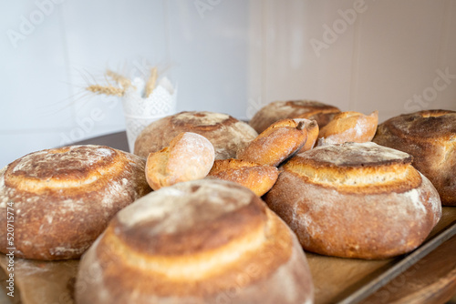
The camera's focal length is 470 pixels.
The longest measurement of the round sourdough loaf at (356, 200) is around 235mm.
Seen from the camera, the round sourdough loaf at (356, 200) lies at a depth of 635mm.
